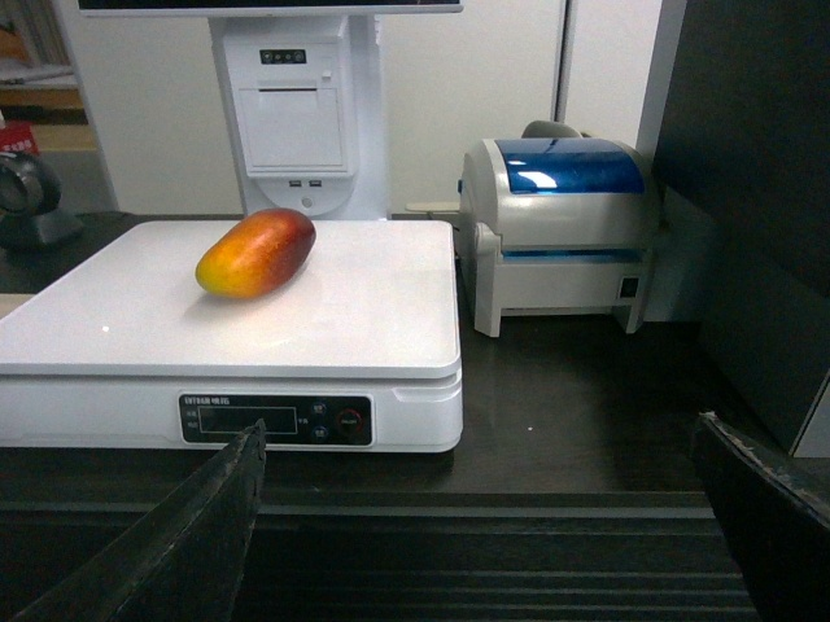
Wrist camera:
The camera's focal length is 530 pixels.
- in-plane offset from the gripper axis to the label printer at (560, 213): 11 centimetres to the right, then 9 centimetres down
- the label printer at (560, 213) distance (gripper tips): 42 centimetres
